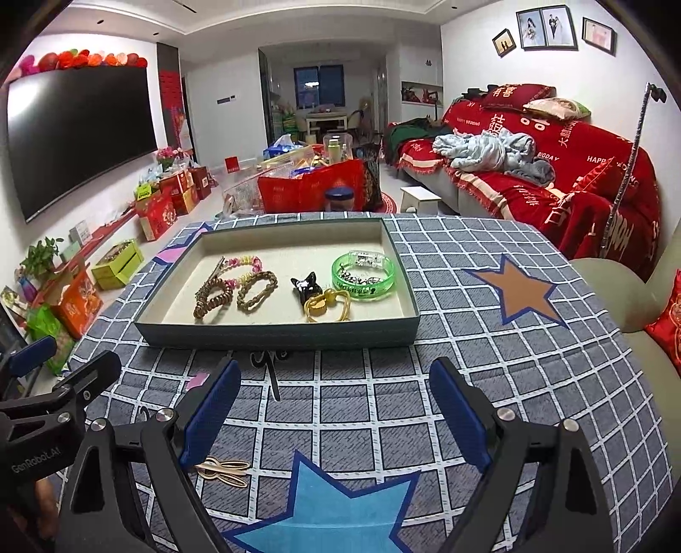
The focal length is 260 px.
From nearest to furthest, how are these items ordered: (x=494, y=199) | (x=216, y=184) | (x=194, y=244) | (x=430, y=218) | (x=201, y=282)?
(x=201, y=282)
(x=194, y=244)
(x=430, y=218)
(x=494, y=199)
(x=216, y=184)

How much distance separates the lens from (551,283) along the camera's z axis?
0.285 metres

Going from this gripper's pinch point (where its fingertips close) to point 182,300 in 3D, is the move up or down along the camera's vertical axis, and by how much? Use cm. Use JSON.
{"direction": "up", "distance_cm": 2.5}

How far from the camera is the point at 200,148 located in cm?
379.9

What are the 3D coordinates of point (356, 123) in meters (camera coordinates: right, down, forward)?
(0.527, -3.755, 5.001)

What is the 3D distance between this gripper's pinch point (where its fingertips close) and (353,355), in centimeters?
10.1

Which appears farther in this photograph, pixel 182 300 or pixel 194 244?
pixel 194 244

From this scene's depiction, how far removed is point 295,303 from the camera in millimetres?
279

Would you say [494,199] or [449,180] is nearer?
[494,199]

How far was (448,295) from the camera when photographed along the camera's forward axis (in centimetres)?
28.0

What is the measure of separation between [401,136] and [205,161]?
3.559 metres

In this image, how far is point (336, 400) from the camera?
7.55 inches

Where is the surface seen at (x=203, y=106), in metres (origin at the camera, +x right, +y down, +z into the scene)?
(-2.311, -3.287, 3.378)

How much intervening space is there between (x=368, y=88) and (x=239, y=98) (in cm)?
294.5

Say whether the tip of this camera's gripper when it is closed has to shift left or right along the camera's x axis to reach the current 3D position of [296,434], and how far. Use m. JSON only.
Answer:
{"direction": "left", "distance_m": 0.028}

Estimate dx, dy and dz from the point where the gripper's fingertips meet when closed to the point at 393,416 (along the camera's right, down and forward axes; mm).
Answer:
(44, 58, 48)

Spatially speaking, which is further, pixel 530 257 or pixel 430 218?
pixel 430 218

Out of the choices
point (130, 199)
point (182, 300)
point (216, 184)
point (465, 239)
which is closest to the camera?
point (182, 300)

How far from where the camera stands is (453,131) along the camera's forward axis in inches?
84.34

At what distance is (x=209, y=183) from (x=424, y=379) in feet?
10.427

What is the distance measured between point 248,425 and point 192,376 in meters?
0.078

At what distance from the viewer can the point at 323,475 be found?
0.473ft

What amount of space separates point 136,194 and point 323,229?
2635mm

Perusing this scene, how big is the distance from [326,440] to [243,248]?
0.309m

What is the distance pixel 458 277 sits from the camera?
306 millimetres

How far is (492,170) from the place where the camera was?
1135 millimetres

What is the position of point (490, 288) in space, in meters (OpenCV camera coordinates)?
(0.196, -0.003, 0.285)
